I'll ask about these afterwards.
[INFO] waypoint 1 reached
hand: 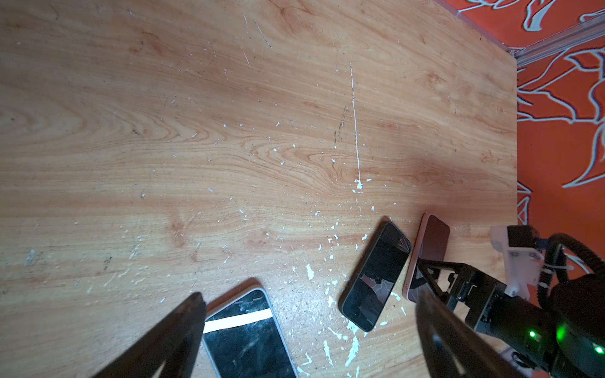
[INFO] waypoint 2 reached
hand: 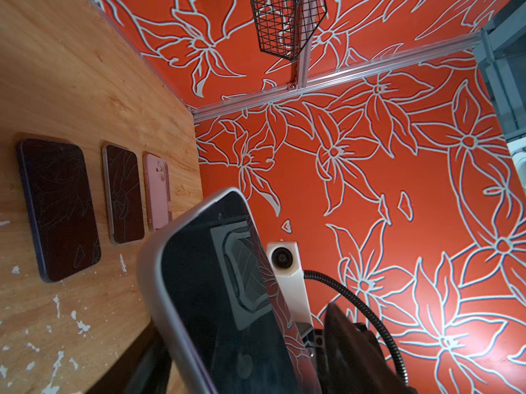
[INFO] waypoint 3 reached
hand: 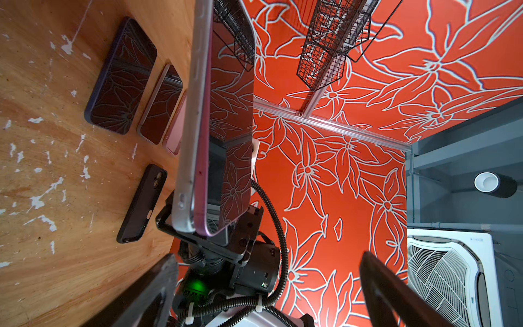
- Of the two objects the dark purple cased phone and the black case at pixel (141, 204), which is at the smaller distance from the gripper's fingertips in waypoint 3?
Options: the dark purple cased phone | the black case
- the dark purple cased phone
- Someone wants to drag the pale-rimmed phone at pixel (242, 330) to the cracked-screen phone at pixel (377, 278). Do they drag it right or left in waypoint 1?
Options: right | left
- right
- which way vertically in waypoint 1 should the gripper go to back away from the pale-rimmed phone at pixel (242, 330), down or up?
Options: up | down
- up
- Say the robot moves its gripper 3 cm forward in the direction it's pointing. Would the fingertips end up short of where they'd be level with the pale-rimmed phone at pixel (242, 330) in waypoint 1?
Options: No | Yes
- Yes
